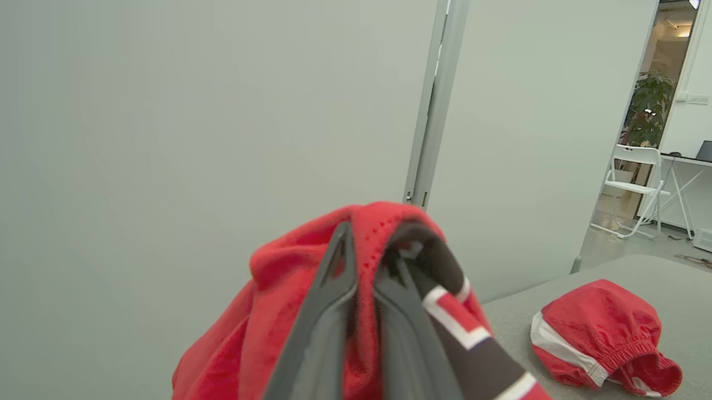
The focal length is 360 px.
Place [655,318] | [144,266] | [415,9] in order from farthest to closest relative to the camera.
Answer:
[415,9], [144,266], [655,318]

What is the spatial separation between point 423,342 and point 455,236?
0.896 m

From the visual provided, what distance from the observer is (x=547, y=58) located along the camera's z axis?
932mm

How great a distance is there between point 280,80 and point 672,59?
4777mm

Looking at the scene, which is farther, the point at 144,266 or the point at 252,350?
the point at 144,266

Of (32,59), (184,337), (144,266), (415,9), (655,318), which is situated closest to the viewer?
(32,59)

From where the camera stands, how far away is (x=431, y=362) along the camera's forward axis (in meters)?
0.062

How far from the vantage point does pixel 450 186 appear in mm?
860

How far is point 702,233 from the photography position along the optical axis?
306.4 cm

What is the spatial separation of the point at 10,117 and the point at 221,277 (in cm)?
34.2

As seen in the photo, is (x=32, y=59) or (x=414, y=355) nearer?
(x=414, y=355)

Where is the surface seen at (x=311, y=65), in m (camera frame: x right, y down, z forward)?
(-0.070, -0.212, 0.572)

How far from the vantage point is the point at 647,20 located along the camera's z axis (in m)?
1.198

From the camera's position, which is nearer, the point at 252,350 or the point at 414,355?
the point at 414,355

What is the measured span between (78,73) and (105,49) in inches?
1.64

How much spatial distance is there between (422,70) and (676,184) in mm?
3989

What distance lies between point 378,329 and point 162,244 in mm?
526

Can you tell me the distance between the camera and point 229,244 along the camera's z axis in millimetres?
577

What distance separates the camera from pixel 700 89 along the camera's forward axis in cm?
337.9

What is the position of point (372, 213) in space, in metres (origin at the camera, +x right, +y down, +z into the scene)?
(0.004, 0.004, 0.093)

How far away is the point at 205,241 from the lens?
552mm

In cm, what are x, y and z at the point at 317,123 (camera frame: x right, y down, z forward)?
(-6.5, -12.9, 61.2)

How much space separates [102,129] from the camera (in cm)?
43.5
